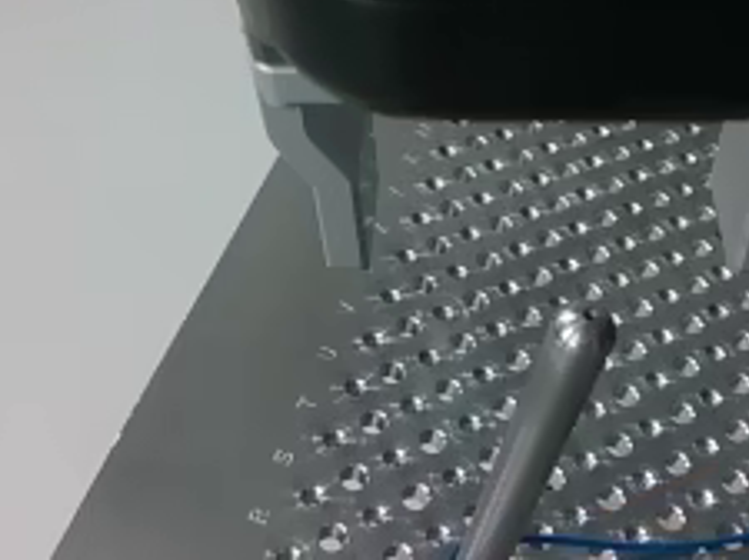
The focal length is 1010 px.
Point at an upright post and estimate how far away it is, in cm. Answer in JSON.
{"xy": [554, 375], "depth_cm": 17.8}
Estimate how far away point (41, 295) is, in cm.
35.8
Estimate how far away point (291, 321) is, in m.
0.350
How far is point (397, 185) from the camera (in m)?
0.401
